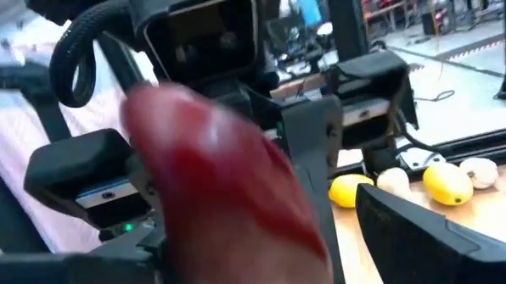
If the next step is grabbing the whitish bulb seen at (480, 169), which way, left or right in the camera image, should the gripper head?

Right.

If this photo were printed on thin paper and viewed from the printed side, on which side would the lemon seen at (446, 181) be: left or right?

Right.

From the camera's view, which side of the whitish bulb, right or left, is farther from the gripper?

Right.

